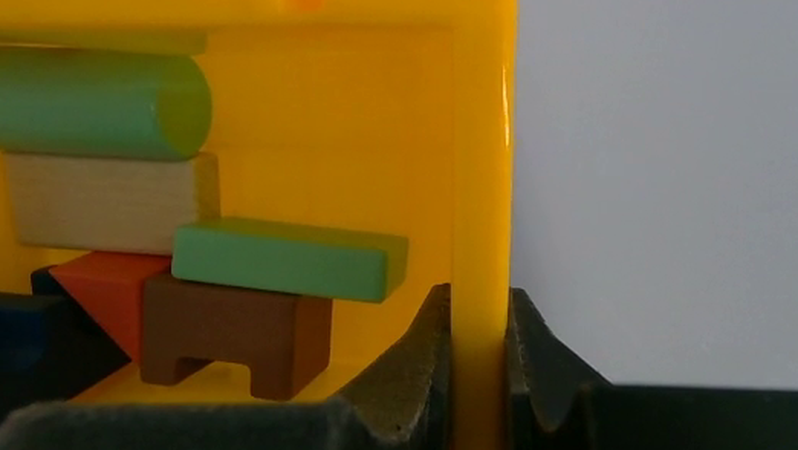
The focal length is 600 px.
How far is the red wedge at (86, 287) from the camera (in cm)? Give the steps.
Real span ≈ 2.3 cm
Edges: (52, 276), (140, 305)
Span in pixels = √((140 − 52)² + (305 − 276)²) = 93 px
Depth = focal length × real span / span in pixels = 600 × 2.3 / 93 = 14.8 cm
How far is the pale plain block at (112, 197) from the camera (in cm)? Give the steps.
Real span ≈ 2.6 cm
Edges: (112, 159), (112, 251)
Span in pixels = 251 − 159 = 92 px
Depth = focal length × real span / span in pixels = 600 × 2.6 / 92 = 17.0 cm
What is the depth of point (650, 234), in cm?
55.5
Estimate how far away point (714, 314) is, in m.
0.550
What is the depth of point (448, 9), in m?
0.102
